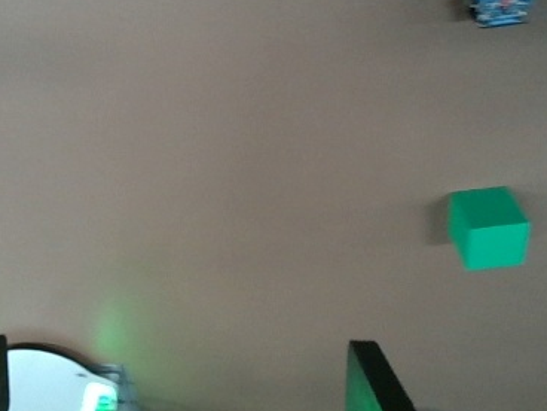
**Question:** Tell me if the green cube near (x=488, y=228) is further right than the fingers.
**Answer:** Yep

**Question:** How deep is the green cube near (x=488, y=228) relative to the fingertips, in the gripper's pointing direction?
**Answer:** 0.313 meters

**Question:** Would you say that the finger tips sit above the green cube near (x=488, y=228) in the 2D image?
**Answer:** Nope

